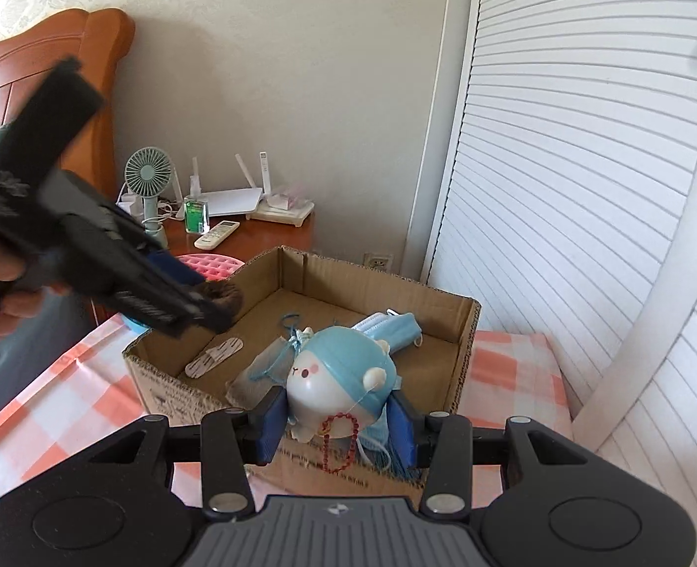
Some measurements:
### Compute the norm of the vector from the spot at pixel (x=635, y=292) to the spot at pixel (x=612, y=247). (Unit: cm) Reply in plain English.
The spot at pixel (x=612, y=247) lies at a distance from the spot at pixel (x=635, y=292) of about 6.4 cm.

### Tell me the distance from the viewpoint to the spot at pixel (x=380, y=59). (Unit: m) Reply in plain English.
Measured from the camera, the spot at pixel (x=380, y=59) is 0.807 m away.

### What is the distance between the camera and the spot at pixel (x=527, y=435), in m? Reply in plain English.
The distance between the lens and the spot at pixel (x=527, y=435) is 0.077 m.

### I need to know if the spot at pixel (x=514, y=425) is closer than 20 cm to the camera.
Yes.

